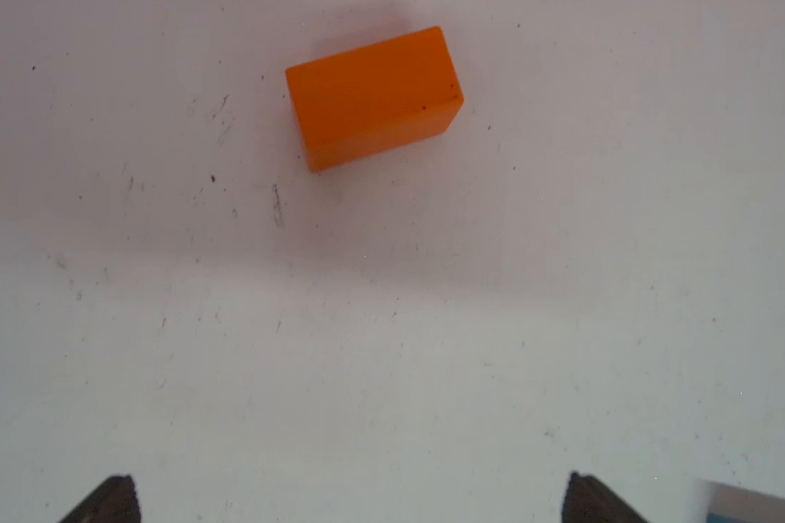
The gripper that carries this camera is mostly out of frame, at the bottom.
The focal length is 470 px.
How far is the fingertip position from the lone orange block?
[A] 6.0cm [B] 3.0cm [C] 12.2cm

C

